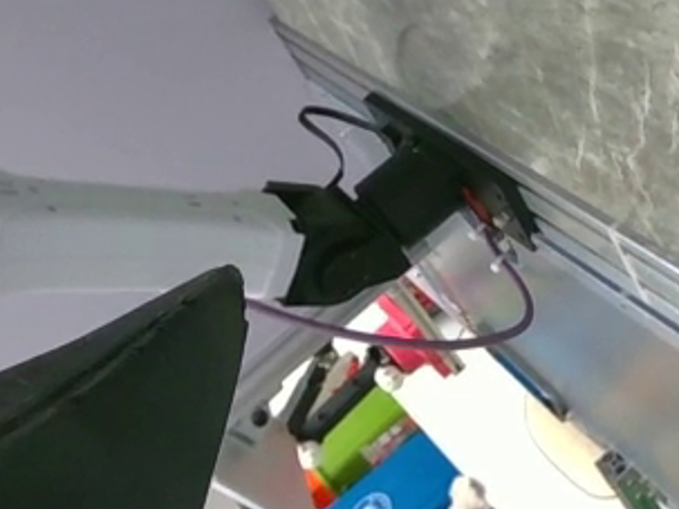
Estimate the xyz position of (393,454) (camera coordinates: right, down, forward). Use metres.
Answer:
(0.197, 0.697, 3.170)

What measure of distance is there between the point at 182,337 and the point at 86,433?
28 millimetres

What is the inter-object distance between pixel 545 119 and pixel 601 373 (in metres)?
0.363

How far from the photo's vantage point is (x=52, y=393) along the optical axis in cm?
9.8

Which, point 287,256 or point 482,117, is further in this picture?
point 287,256

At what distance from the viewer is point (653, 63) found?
0.971ft

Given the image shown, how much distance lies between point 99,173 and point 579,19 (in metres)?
0.611

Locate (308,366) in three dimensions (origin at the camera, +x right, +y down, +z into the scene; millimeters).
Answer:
(-51, 198, 1626)

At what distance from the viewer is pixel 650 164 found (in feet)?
1.173

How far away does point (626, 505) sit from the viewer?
96.7 cm

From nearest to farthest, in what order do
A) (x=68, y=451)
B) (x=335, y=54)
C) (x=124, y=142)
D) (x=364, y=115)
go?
1. (x=68, y=451)
2. (x=335, y=54)
3. (x=364, y=115)
4. (x=124, y=142)

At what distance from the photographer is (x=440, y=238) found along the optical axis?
919 millimetres

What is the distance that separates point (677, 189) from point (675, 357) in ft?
0.663

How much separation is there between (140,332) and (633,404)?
0.662 metres

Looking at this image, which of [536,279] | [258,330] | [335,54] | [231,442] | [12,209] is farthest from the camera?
[231,442]

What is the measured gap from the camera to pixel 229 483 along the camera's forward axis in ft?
3.432

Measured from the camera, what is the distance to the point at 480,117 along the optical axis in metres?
0.514

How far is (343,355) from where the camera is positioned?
168.0 centimetres

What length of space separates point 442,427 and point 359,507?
45.1 cm

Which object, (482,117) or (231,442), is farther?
(231,442)

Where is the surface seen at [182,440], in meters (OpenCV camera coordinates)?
(-0.021, 0.025, 0.128)

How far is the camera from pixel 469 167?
584 millimetres

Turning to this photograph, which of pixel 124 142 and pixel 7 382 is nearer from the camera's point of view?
pixel 7 382
